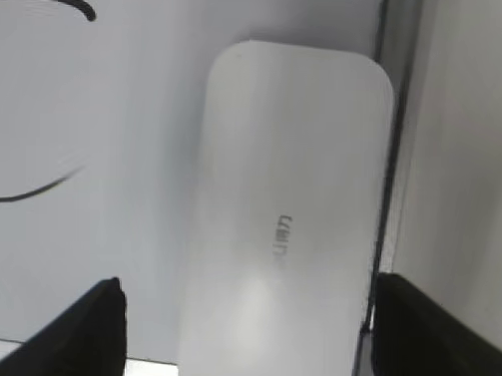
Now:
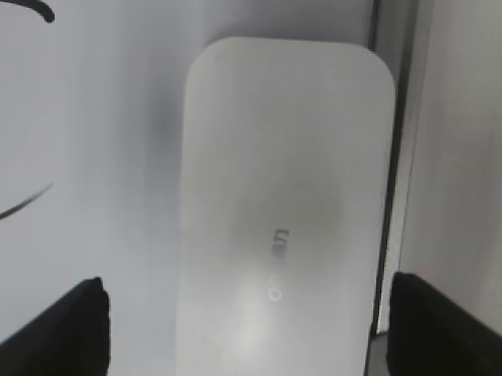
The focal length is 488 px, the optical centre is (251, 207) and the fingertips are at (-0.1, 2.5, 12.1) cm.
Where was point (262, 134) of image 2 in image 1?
[274, 129]
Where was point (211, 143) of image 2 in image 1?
[227, 134]
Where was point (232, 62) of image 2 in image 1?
[251, 64]
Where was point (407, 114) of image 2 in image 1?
[406, 122]
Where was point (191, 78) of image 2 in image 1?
[213, 75]
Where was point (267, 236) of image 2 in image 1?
[271, 223]
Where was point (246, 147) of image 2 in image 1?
[258, 140]
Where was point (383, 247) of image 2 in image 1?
[378, 247]
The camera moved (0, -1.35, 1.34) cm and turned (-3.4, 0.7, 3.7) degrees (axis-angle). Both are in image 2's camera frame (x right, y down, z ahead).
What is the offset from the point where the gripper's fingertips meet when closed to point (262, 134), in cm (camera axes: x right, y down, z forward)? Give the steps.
Match in image 1: (274, 129)
Lens distortion: small
Without the rotation = (274, 129) rotated by (3.4, -0.7, -3.7) degrees = (262, 98)
Disparity in y = 98 - 134 = -36 px
Pixels from centre = 98 - 207 = -109 px
Depth = (focal length * move down - pixels from centre * move ahead) / disparity = (488 * (-1.35) - (-109) * 1.34) / (-36) = (-658.8 - (-146.06)) / (-36) = -512.74 / (-36) = 14.2 cm
Right of the camera = (x - centre x) * depth / focal length = (262 - 251) * 14.2 / 488 = 0.3 cm
Down from the camera = (y - centre y) * depth / focal length = (134 - 207) * 14.2 / 488 = -2.1 cm
Offset = (right, down, depth) - fingertips = (0.3, -2.1, 14.2) - (-0.1, 2.5, 12.1) = (0.4, -4.6, 2.1) cm
Between the fingers? no
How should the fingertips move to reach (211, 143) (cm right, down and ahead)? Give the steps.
Match in image 1: (227, 134)
Lens distortion: small
Without the rotation = (227, 134) rotated by (3.4, -0.7, -3.7) degrees = (215, 106)
Disparity in y = 106 - 143 = -37 px
Pixels from centre = 106 - 207 = -101 px
Depth = (focal length * move down - pixels from centre * move ahead) / disparity = (488 * (-1.35) - (-101) * 1.34) / (-37) = (-658.8 - (-135.34)) / (-37) = -523.46 / (-37) = 14.1 cm
Right of the camera = (x - centre x) * depth / focal length = (211 - 251) * 14.1 / 488 = -1.2 cm
Down from the camera = (y - centre y) * depth / focal length = (143 - 207) * 14.1 / 488 = -1.8 cm
Offset = (right, down, depth) - fingertips = (-1.2, -1.8, 14.1) - (-0.1, 2.5, 12.1) = (-1.1, -4.3, 2.0) cm
Between the fingers? no
